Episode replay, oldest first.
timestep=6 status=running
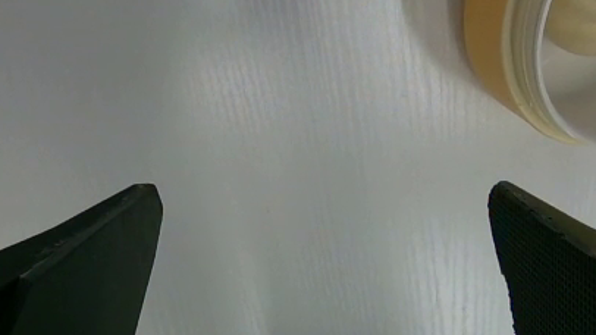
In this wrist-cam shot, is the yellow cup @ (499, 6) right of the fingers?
yes
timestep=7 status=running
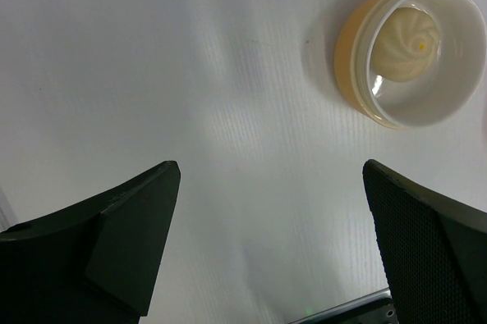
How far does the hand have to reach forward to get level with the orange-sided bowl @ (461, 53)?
139 millimetres forward.
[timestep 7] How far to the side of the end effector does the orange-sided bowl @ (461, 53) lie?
161 millimetres to the right to line up with the orange-sided bowl @ (461, 53).
